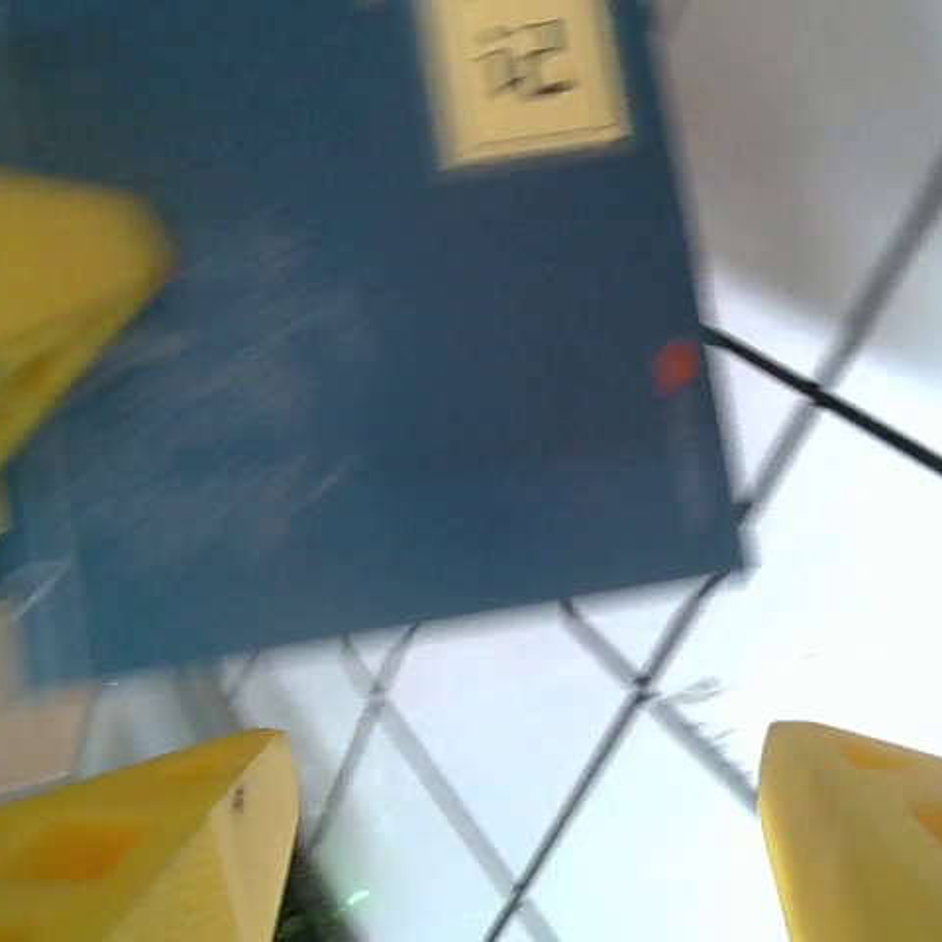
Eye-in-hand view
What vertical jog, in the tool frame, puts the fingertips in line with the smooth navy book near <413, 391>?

2.8 cm up.

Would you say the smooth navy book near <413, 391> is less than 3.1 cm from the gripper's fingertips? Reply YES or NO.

NO.

